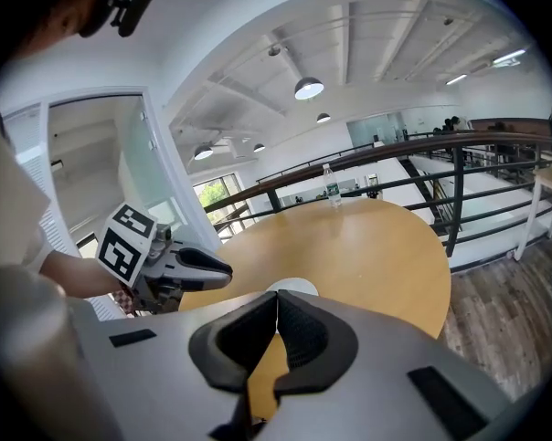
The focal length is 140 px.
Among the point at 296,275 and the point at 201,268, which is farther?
the point at 296,275

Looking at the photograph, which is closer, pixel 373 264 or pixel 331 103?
pixel 373 264

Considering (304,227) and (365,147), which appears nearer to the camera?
(304,227)

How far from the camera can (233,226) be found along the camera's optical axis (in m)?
5.420

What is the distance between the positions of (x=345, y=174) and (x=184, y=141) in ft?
19.576

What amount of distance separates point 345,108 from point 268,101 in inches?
124.35

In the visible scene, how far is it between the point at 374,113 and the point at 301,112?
3.127 metres

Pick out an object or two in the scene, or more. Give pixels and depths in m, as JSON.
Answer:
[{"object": "bottle", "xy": [330, 187], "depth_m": 0.684}]

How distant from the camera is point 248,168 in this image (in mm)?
6663

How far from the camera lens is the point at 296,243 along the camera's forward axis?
1.760ft

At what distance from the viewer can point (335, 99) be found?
4.229m

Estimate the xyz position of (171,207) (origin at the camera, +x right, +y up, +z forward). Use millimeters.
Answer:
(-1032, 126, 1183)

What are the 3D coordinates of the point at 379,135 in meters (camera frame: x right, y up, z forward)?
(4.458, 3.700, 4.543)

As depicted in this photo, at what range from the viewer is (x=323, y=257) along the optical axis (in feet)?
1.325

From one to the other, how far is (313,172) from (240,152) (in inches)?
164.67

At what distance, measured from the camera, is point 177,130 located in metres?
2.988

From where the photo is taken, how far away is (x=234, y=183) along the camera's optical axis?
256.74 inches

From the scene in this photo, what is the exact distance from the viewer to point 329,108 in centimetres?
451.8
